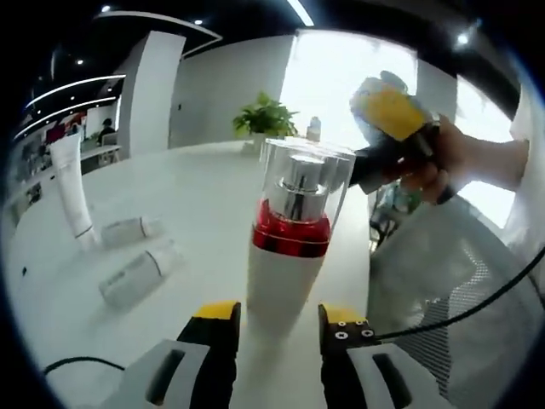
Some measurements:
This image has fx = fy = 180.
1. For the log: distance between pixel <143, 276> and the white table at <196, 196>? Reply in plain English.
My estimate is 27.0 centimetres.
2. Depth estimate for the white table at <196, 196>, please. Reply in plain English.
About 38.9 centimetres.
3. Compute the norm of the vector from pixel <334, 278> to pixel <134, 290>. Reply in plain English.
It's about 25.1 centimetres.
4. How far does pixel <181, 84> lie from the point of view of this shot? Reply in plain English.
Maybe 222.9 centimetres.
